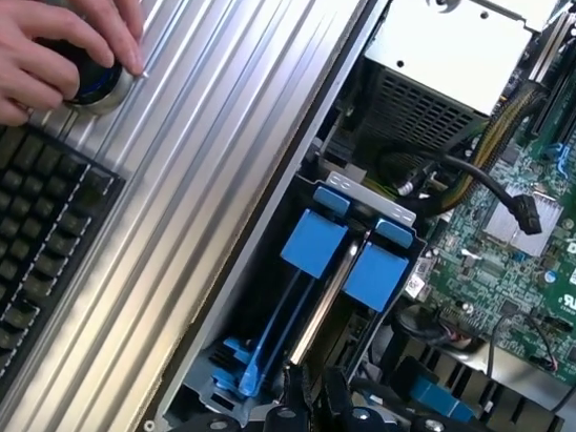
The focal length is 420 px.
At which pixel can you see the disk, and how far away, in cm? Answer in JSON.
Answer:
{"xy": [315, 245], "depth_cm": 19.1}

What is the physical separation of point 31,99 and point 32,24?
5.0cm

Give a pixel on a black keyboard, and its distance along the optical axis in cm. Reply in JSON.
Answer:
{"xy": [7, 265], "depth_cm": 32.3}

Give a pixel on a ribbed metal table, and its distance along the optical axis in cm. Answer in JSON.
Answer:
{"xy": [218, 180], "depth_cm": 36.2}

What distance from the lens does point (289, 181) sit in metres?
0.18

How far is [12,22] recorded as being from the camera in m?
0.27

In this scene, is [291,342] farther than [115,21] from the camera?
No

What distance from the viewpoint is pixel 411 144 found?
255 millimetres

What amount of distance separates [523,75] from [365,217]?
219 millimetres

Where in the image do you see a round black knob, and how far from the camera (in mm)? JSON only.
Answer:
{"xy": [93, 80], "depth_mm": 343}

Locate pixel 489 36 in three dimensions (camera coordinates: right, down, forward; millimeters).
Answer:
(90, -80, 187)

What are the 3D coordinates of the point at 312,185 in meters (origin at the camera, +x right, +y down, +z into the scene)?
(0.012, -0.014, 0.195)

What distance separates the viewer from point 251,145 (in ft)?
1.19

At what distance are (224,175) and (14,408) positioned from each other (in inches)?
10.81

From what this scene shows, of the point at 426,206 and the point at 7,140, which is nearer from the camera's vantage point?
the point at 426,206

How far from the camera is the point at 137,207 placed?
1.189ft

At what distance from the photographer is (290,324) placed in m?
0.21

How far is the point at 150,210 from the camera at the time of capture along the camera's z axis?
1.187 ft

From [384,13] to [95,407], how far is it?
0.37m

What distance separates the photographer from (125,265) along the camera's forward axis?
0.36m

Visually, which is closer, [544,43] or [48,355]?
[544,43]
